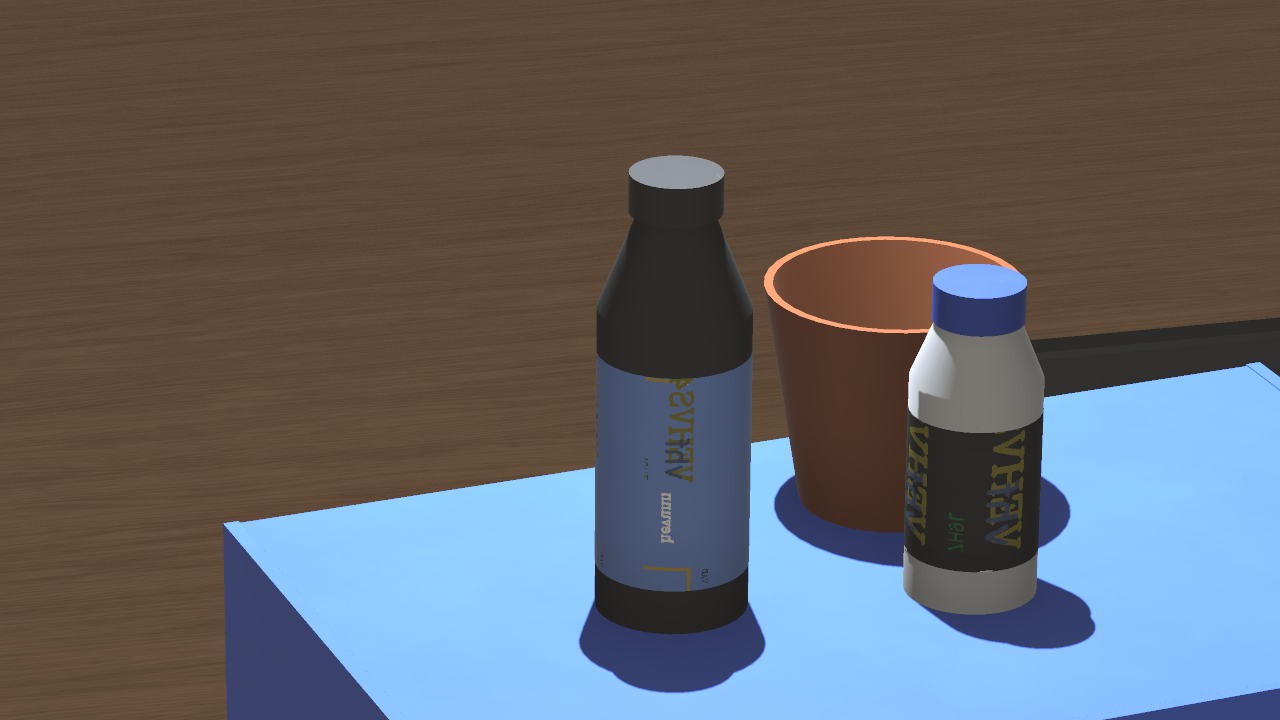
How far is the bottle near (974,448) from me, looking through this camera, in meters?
roughly 1.83 metres
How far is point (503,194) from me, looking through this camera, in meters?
roughly 5.91 metres
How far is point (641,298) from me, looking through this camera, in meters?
roughly 1.80 metres
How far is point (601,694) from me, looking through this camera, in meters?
roughly 1.80 metres
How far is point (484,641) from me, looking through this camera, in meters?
roughly 1.83 metres
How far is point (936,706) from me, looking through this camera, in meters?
roughly 1.79 metres
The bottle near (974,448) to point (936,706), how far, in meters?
roughly 0.09 metres
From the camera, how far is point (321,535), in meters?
roughly 1.91 metres
